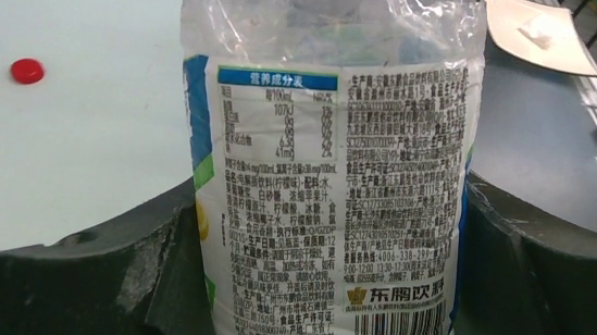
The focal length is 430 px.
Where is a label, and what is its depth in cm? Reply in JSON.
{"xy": [339, 172], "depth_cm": 8.5}
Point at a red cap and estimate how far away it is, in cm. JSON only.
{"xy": [26, 70], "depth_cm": 48.5}
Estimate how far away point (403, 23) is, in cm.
8.5
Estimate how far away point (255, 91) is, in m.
0.082
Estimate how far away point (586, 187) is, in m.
0.630
